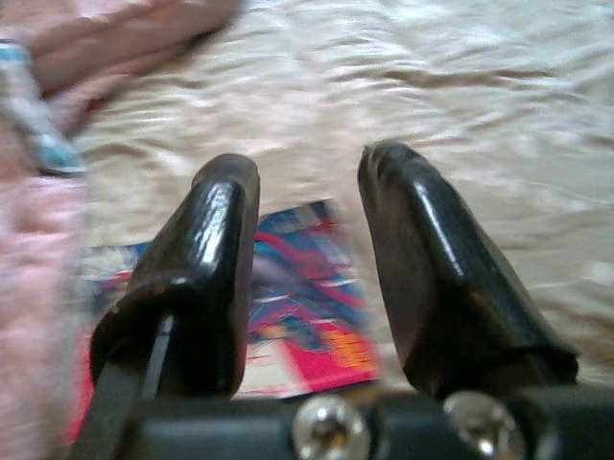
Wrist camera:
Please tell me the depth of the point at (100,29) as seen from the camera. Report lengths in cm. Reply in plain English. From where the picture was taken, the point at (100,29) is about 46.9 cm away.
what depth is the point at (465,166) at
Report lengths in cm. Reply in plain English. The camera depth at the point at (465,166) is 37.2 cm.
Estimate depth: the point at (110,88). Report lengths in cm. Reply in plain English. The point at (110,88) lies at roughly 47.7 cm from the camera.
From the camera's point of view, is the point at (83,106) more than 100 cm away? No.
